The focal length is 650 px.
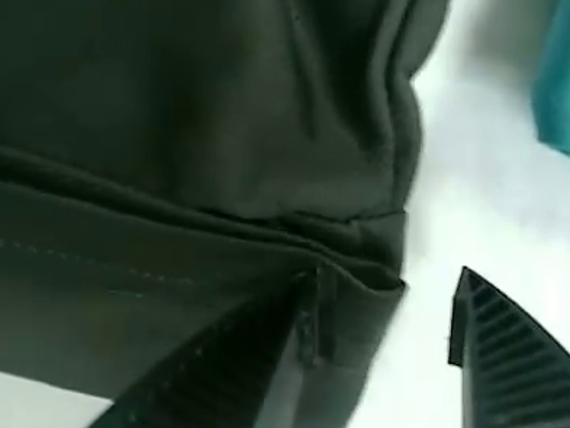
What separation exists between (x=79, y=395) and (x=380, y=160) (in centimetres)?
7.7

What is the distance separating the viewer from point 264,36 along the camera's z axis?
113 millimetres

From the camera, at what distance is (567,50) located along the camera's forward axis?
0.319ft

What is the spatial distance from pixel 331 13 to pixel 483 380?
6.5 cm

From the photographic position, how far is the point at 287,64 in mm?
114

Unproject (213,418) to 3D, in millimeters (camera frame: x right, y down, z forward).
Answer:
(-10, 28, 93)

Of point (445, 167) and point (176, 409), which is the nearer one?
point (176, 409)

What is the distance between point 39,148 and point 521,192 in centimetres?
9.0

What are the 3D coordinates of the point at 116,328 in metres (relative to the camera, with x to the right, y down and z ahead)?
(-0.032, 0.022, 0.134)

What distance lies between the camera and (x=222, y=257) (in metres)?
0.127

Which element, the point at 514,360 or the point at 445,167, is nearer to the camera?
the point at 514,360

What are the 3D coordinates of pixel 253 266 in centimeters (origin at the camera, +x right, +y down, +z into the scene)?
(-0.6, 1.0, 12.7)

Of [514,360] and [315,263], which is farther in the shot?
[315,263]

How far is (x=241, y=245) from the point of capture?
0.411 feet

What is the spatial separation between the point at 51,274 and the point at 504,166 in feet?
0.292

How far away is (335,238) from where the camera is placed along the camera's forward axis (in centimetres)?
12.5

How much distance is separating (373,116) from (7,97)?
0.063 m

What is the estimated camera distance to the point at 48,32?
117 mm

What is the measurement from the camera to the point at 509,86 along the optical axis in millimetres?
120

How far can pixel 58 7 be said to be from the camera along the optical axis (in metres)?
0.116
